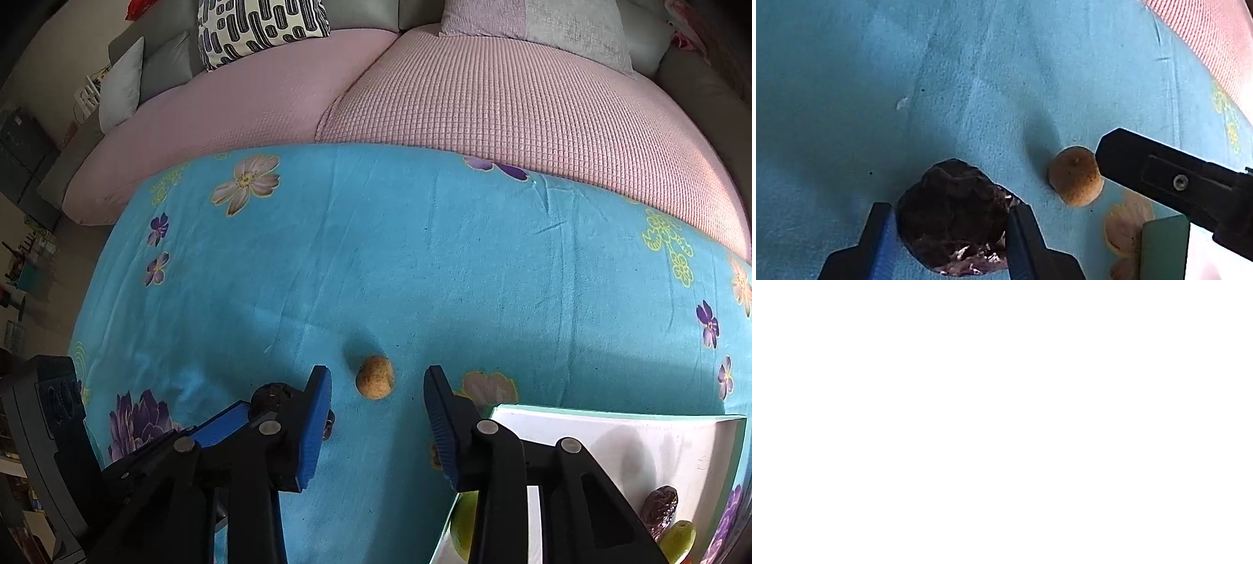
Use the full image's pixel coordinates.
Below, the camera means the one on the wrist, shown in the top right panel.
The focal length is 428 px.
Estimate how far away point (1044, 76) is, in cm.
19.9
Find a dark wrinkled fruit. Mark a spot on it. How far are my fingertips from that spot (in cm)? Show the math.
Where the fingertips would meet: at (945, 215), depth: about 13.1 cm
Dark wrinkled fruit: at (954, 215), depth: about 11.9 cm
Forward = object depth - fingertip depth = 11.9 - 13.1 = -1.2 cm
Right of the fingertips: about 0.2 cm
Down from the fingertips: about -0.3 cm
Total distance = sqrt(forward^2 + right^2 + down^2) = sqrt((-1.2)^2 + 0.2^2 + (-0.3)^2) = 1.3 cm
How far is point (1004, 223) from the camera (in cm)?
12.0
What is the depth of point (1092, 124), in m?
0.21
